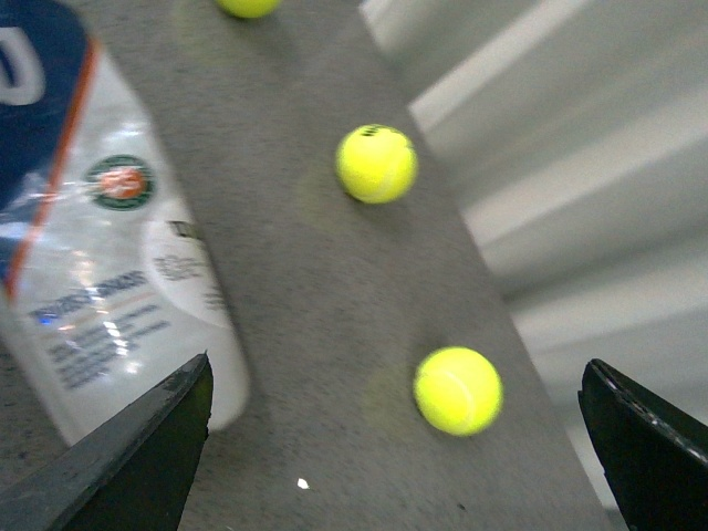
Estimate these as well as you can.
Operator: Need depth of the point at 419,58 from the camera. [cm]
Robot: 51.7
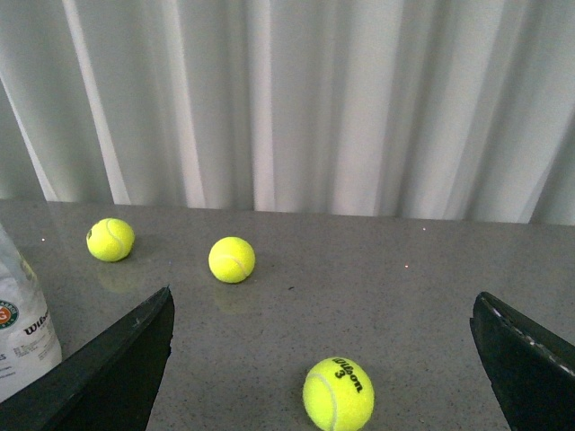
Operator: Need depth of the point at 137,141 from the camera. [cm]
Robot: 68.3
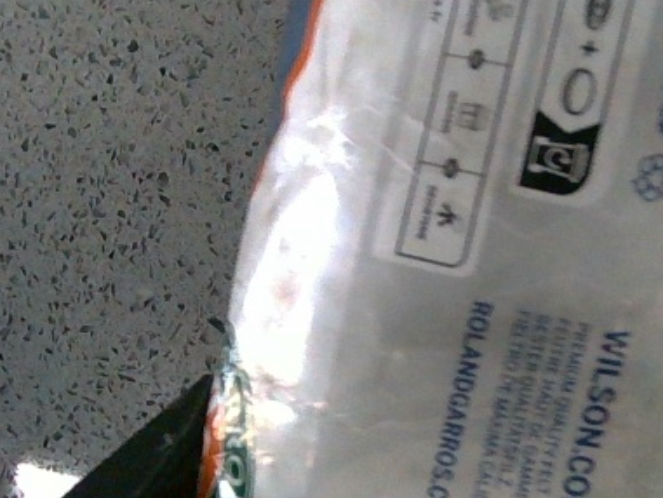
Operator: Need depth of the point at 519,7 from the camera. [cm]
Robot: 6.3
